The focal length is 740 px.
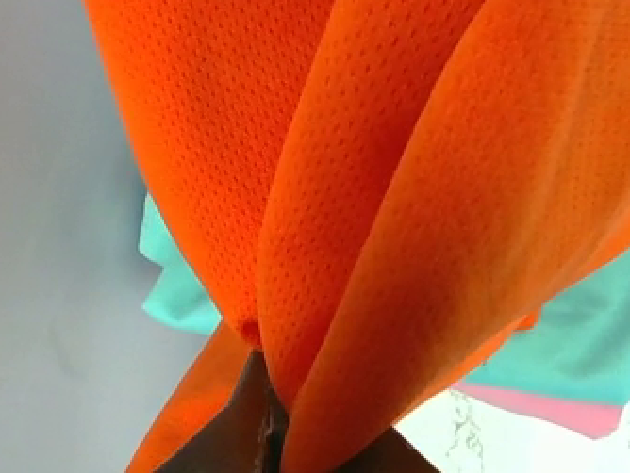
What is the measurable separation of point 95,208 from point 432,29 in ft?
0.923

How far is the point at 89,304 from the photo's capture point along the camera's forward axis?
35.5 cm

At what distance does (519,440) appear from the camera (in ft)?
1.314

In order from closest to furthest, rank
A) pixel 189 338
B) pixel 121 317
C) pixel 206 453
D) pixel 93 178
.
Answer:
pixel 206 453 < pixel 93 178 < pixel 121 317 < pixel 189 338

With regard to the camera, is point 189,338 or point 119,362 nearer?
point 119,362

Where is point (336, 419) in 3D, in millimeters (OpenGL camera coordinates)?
(3, -23, -91)

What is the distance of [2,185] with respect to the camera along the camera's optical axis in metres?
0.297

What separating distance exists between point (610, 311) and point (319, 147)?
0.232 meters

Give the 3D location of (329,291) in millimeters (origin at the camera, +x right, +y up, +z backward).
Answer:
(2, -7, -99)

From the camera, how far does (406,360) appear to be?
9.4 cm

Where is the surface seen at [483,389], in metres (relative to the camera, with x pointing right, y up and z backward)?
(0.075, -0.068, -0.327)

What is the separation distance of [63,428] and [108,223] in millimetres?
102

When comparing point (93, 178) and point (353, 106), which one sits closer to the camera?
point (353, 106)

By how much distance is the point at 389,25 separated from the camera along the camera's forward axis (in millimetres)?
92

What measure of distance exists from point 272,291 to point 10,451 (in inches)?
10.80

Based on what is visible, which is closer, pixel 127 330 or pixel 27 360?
pixel 27 360

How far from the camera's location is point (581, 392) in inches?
11.95

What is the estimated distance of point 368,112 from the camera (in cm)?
9.4

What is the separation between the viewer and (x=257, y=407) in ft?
0.343

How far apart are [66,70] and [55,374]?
13.8cm

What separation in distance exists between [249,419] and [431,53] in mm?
54

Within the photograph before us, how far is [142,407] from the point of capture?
0.407 metres

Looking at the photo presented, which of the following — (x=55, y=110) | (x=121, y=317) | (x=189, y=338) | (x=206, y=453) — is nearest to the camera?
(x=206, y=453)
